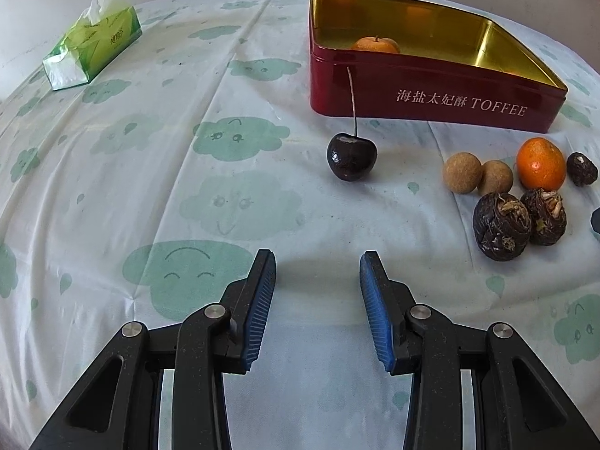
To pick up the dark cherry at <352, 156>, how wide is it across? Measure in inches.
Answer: approx. 1.1 in
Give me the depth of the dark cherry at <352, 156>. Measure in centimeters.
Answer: approx. 15.0 cm
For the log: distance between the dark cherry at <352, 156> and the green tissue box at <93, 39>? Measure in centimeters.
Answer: approx. 34.9 cm
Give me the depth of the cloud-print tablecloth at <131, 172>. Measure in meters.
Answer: approx. 0.162 m
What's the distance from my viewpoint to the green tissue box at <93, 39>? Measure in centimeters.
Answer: approx. 23.4 cm
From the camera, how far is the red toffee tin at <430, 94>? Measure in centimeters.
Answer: approx. 18.2 cm
